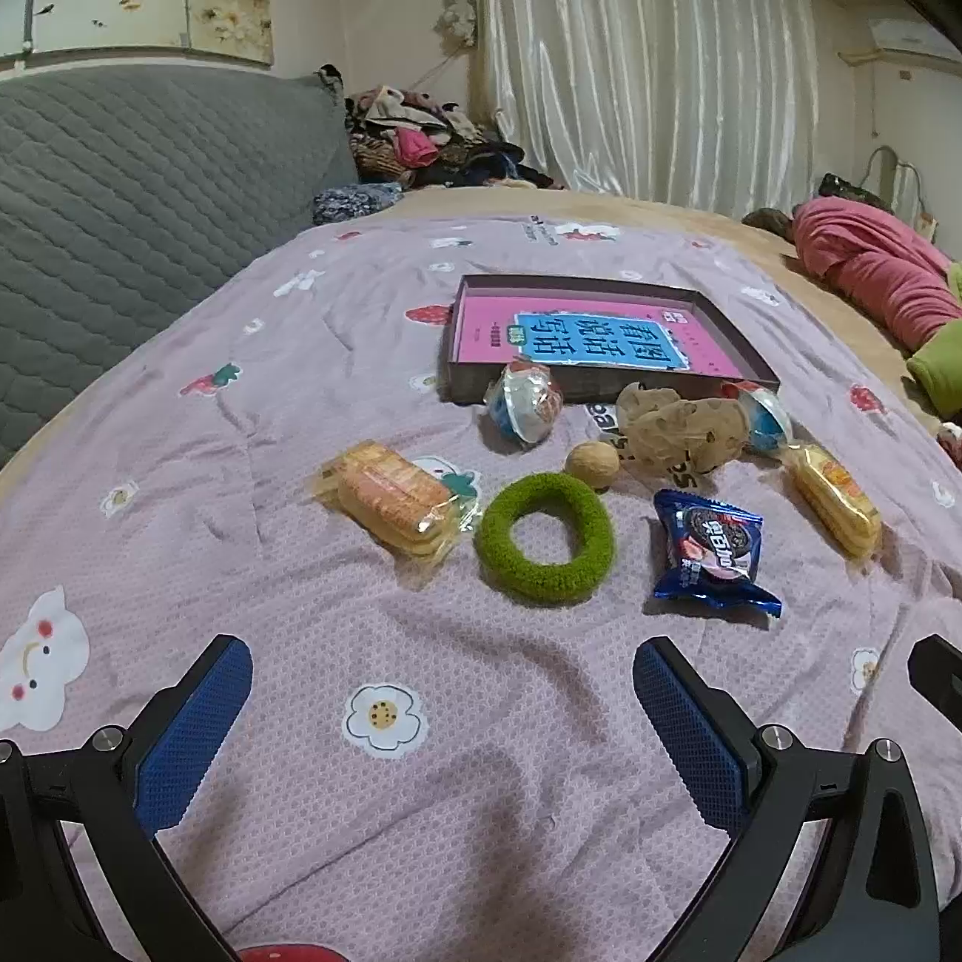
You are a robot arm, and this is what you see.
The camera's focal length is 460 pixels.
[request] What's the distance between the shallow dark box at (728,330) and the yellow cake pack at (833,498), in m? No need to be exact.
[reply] 0.28 m.
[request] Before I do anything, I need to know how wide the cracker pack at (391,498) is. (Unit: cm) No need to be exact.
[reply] 5 cm.
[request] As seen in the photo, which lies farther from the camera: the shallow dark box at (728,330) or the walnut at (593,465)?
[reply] The shallow dark box.
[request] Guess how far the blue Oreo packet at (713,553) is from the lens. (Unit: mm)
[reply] 200 mm.
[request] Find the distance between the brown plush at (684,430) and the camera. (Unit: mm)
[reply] 250 mm.
